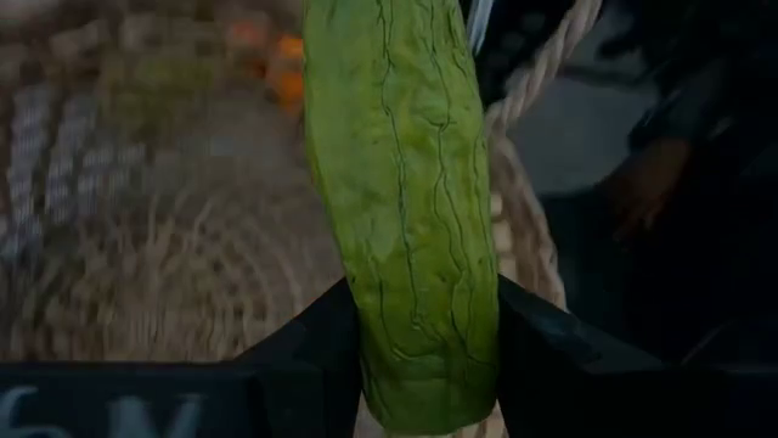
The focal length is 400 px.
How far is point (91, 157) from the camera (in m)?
0.294
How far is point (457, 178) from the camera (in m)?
0.085
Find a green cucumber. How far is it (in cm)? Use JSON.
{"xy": [407, 207], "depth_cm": 8.3}
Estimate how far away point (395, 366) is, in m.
0.086
